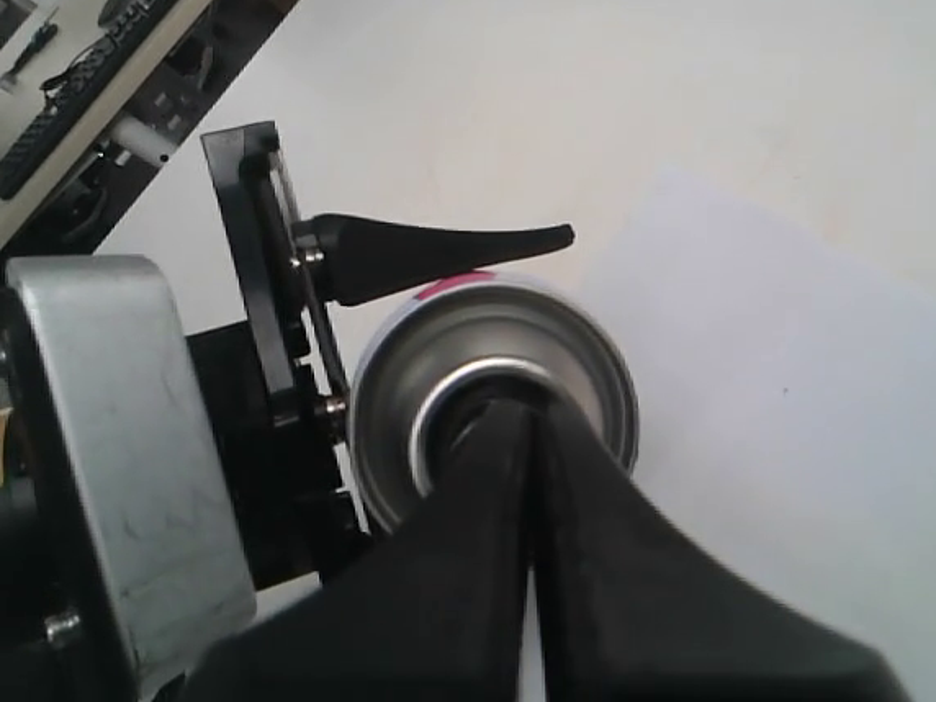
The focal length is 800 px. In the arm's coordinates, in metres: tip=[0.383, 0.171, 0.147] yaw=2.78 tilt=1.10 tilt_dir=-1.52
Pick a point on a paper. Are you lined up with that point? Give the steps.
Paper: at (845, 439)
Going straight down, the gripper lands at: (874, 658)
Error right in the picture: about 0.004 m
Error up in the picture: about 0.065 m
Picture right, in the arm's axes = (cos(yaw), sin(yaw)) = (cos(2.78), sin(2.78)) = (-0.935, 0.354)
Picture up, in the arm's axes = (-sin(yaw), cos(yaw)) = (-0.354, -0.935)
Move = error right * picture right + error up * picture up = 0.004 * (-0.935, 0.354) + 0.065 * (-0.354, -0.935) = (-0.027, -0.059) m
New position = tip + move = (0.383, 0.171) + (-0.027, -0.059) = (0.356, 0.112) m
Distance to move = sqrt((-0.027)^2 + (-0.059)^2) = 0.065 m
Lined up (within 0.02 m)? 0.065 >= 0.02, so no
